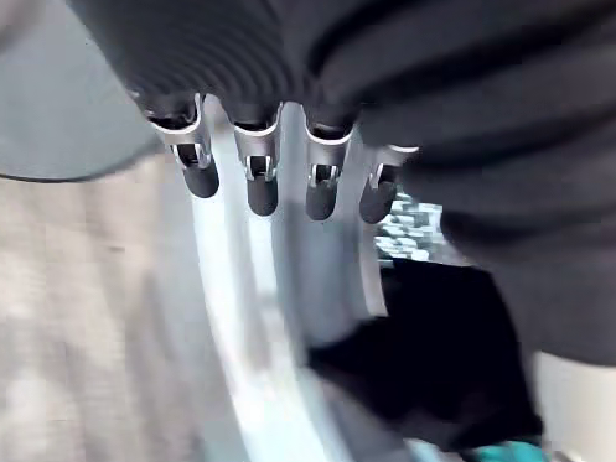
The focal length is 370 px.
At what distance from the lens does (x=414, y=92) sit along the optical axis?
5.9 centimetres

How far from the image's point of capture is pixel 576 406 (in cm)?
7.8

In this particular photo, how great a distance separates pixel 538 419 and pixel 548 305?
0.10 m

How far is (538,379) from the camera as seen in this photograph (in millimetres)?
79

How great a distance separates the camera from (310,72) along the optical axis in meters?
0.07

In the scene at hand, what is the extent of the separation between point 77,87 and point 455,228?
203 mm

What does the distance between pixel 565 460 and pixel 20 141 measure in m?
0.29

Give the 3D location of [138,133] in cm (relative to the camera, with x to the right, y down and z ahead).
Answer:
(-9.5, -5.5, 22.4)

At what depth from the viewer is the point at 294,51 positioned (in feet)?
0.23

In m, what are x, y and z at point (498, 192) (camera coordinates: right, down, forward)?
(0.031, -0.006, 0.059)

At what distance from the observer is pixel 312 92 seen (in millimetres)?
79

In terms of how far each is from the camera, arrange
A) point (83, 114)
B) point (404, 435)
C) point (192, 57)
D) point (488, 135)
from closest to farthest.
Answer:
1. point (488, 135)
2. point (192, 57)
3. point (404, 435)
4. point (83, 114)

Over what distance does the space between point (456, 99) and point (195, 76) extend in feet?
0.18

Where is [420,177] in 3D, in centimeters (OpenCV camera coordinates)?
(2.2, -1.0, 7.4)

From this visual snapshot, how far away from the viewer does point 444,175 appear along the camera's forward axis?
0.221 ft

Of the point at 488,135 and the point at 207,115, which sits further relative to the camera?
the point at 207,115

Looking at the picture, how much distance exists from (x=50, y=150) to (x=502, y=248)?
0.26m

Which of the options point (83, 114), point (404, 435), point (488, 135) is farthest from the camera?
point (83, 114)

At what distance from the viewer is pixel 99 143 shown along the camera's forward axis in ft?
0.76

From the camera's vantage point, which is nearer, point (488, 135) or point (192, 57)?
point (488, 135)

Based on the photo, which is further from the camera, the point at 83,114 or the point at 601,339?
the point at 83,114

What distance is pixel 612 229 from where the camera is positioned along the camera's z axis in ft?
0.17
